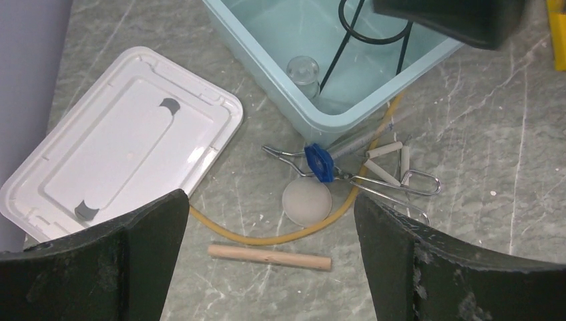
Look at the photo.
| the white lid approach depth from the jaw tips (metres) | 0.194 |
| the wooden stick at column 221, row 251 lateral offset from the jaws (metres; positive means right) | -0.069 |
| the white lid lateral position vs fingertips (metres; use signs: + is right) | -0.202 |
| range to the wooden stick at column 221, row 251 (metres) | 0.351 |
